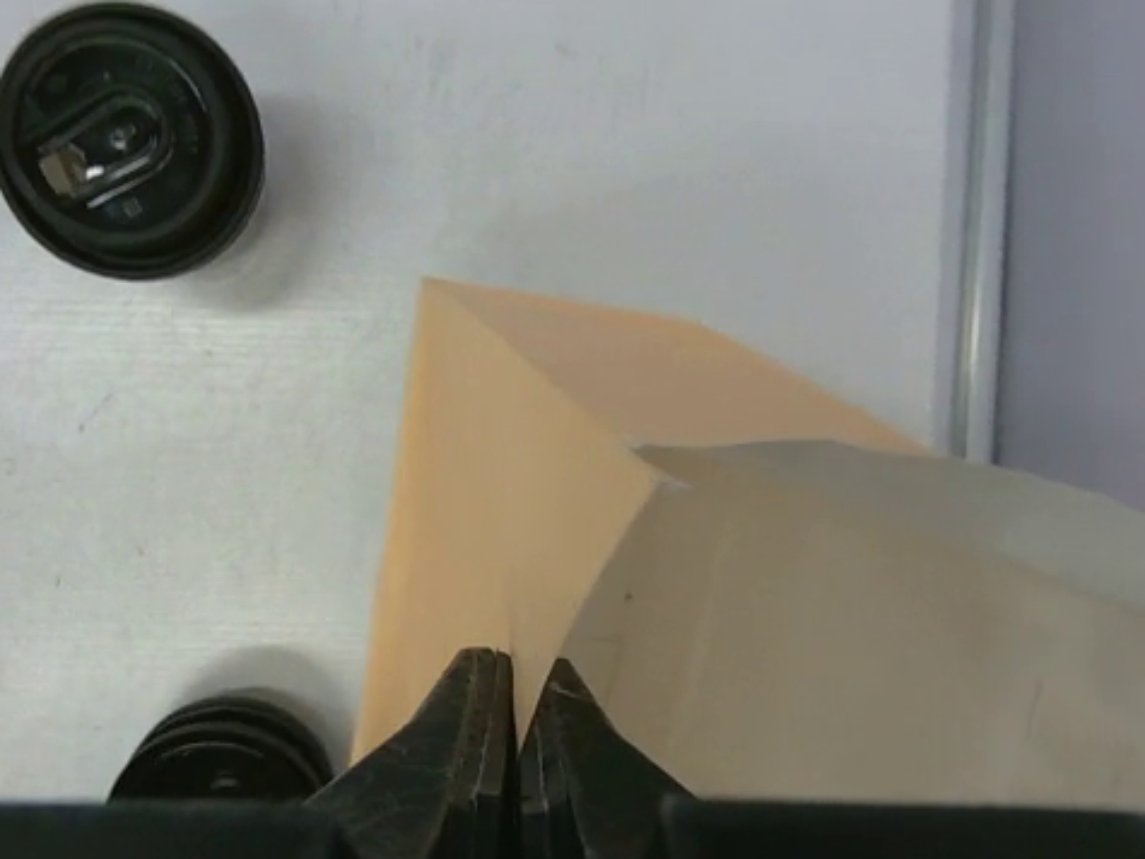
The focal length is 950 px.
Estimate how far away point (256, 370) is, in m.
0.422
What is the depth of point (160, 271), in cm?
32.7
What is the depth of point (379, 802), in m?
0.077
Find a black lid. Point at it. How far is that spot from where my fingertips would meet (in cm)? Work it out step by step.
Where the fingertips would meet: at (494, 599), depth ≈ 14.9 cm
Black lid: at (124, 126), depth ≈ 30.7 cm
Forward = object depth - fingertip depth = 30.7 - 14.9 = 15.8 cm
Right of the fingertips ≈ -12.4 cm
Down from the fingertips ≈ -13.3 cm
Total distance = √(forward² + right² + down²) = √(15.8² + (-12.4)² + (-13.3)²) = 24.1 cm
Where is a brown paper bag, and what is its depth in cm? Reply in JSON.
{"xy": [811, 616], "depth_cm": 37.1}
